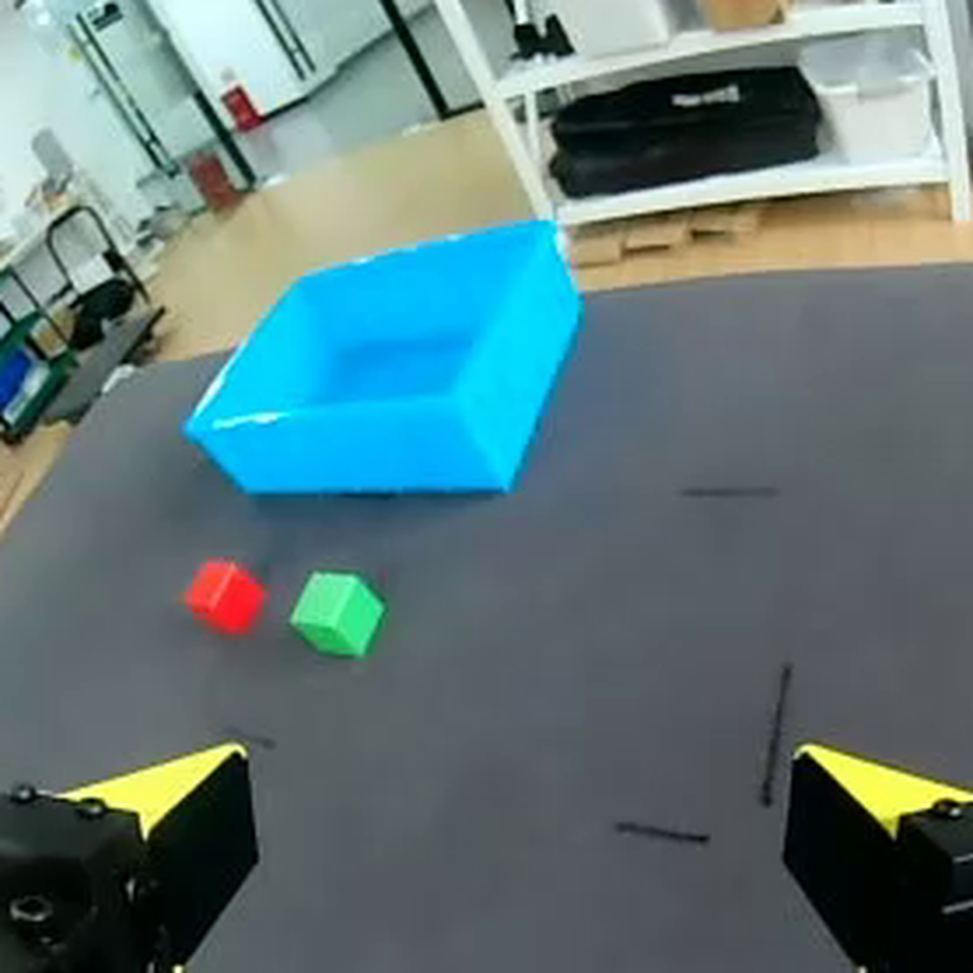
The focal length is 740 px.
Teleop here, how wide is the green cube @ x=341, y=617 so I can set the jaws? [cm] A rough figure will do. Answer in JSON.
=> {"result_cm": 4}
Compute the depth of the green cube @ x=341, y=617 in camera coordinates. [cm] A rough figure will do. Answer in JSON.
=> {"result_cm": 35}
